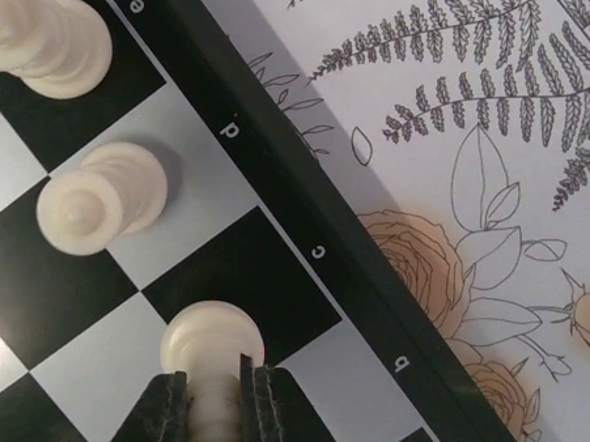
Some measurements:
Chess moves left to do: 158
How far from the board located at (270, 191) is the spot at pixel (287, 81) in centimeters? Round it. Tell me briefly. Answer: About 3 centimetres.
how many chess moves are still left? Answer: There are 158 chess moves left to do.
Looking at this photo, is the spot at pixel (287, 81) or the spot at pixel (190, 4) farther from where the picture was taken? Answer in a sentence. Answer: The spot at pixel (287, 81), it's more distant.
How far from the camera would you say the board located at (270, 191) is in centimeters? Round it. Tell me briefly. Answer: Looks like 12 centimetres.
Tell me how far it is between the spot at pixel (428, 202) and the spot at pixel (255, 374). I need it in centimeters. Round it. Tell me briefly. Answer: Somewhere around 7 centimetres.
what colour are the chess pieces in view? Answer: They're an off-white cream colour.
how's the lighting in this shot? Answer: It's a bit dim and soft, but the scene is still clear enough to make out.
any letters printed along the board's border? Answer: Yes, there are.
